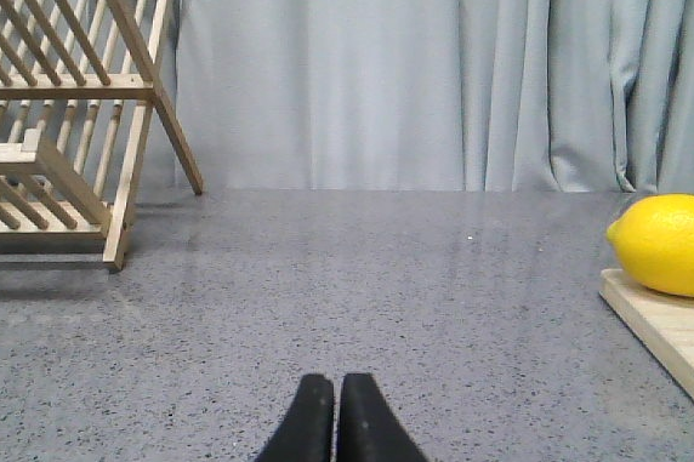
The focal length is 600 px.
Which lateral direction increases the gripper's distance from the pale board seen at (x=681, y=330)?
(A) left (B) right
A
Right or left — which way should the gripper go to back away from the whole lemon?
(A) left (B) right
A
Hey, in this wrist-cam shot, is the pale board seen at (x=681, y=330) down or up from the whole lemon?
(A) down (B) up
A
